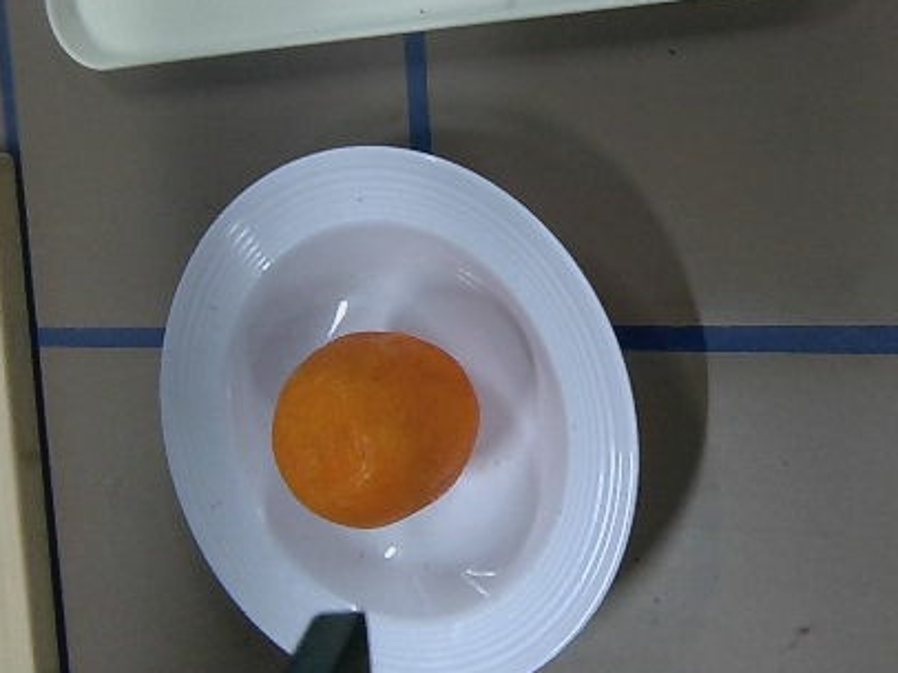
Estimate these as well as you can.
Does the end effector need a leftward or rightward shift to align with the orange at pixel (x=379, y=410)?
It's left for the orange at pixel (x=379, y=410).
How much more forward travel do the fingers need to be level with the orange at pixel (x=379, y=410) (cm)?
The orange at pixel (x=379, y=410): 20.3 cm.
